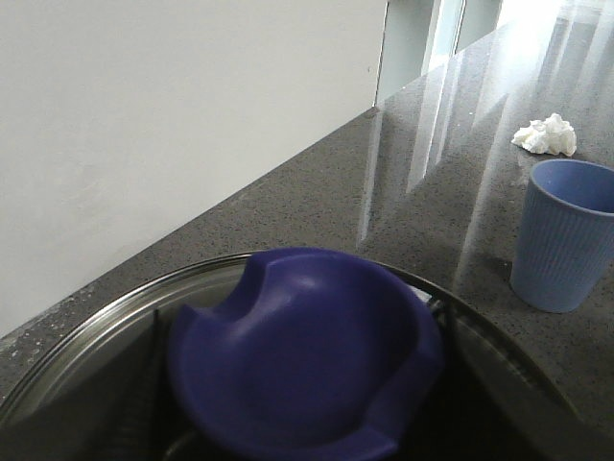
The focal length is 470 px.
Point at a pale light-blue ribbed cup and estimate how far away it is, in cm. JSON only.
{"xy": [566, 237], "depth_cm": 34.5}
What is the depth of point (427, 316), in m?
0.11
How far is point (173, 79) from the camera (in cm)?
38.3
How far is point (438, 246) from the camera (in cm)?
46.1
